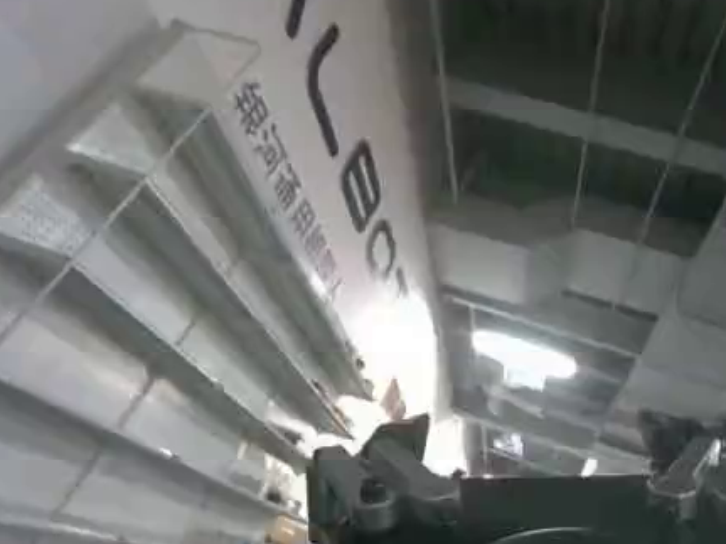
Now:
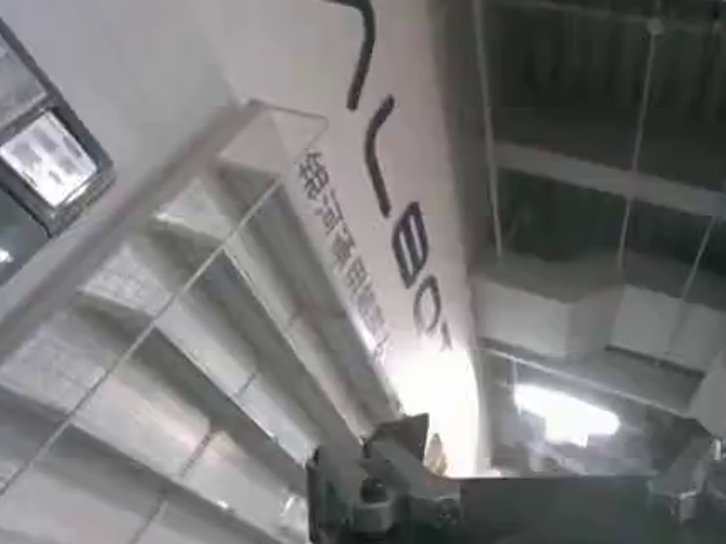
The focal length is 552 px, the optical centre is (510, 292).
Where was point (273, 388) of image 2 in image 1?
[216, 334]
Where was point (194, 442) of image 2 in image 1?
[131, 390]
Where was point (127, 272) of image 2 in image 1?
[38, 208]
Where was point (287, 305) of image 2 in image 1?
[226, 247]
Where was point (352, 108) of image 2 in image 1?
[292, 36]
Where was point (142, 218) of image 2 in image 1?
[53, 149]
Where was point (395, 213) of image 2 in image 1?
[343, 152]
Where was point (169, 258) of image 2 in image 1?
[85, 194]
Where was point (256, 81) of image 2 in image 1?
[179, 2]
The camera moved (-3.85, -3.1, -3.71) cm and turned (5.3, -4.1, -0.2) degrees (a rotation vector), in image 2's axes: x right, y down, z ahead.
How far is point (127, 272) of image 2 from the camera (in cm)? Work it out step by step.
Same point in image 1: (38, 208)
Lens distortion: too large to triangulate
Depth ≈ 166.2 cm
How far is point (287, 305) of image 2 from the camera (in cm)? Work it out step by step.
Same point in image 1: (226, 247)
Lens distortion: small
Without the rotation = (226, 247) rotated by (-5.3, 4.1, 0.2) degrees = (275, 298)
Disparity in x = 275 - 287 = -12 px
Pixels from centre = 275 - 510 = -235 px
Depth = (focal length × move right - pixels from centre × move ahead) / disparity = (552 × (-3.85) - (-235) × (-3.71)) / (-12) = (-2125.2 - 871.85) / (-12) = -2997.05 / (-12) = 249.8 cm
